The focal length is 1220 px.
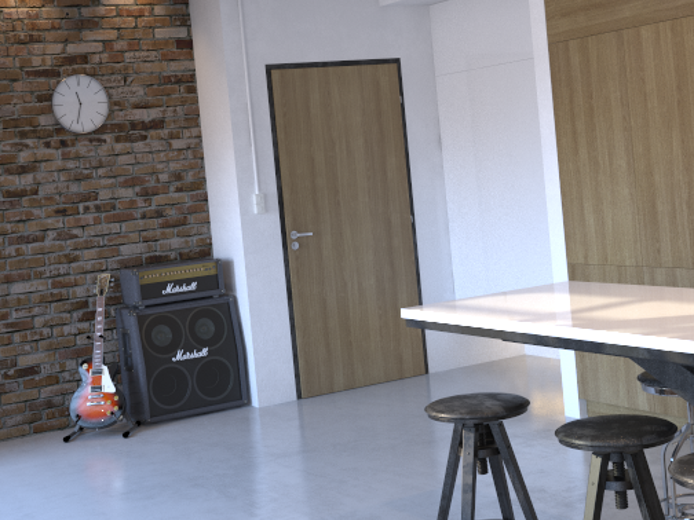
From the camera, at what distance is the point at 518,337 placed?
4.04 metres

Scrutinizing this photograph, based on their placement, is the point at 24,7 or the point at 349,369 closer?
the point at 24,7

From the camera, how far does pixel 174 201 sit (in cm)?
781

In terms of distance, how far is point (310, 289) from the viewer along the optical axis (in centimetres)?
778

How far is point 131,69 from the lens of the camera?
7635 millimetres

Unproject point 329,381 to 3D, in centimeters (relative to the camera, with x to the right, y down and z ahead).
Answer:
(-11, 78, 787)

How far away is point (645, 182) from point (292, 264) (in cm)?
257

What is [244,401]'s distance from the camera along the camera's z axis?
25.2 ft

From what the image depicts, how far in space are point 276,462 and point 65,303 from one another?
2.02 metres

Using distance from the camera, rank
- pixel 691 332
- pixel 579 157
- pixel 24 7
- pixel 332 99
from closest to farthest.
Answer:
pixel 691 332 < pixel 579 157 < pixel 24 7 < pixel 332 99

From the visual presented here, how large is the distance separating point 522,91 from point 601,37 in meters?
1.44

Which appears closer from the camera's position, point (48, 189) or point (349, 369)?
point (48, 189)

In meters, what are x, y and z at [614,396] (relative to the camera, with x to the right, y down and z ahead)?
(1.36, 0.70, 6.30)

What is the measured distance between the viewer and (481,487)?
213 inches

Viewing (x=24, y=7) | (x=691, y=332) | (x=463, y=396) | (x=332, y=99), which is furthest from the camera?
(x=332, y=99)

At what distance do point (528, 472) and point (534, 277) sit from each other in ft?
7.22

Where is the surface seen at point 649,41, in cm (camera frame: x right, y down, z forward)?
(143, -103, 576)

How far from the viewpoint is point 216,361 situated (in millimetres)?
7588

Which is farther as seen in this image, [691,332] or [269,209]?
[269,209]

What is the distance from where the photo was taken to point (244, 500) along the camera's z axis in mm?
5557

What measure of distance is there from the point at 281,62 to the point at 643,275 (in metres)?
2.82

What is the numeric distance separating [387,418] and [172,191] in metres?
2.07

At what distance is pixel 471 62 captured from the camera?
25.8ft
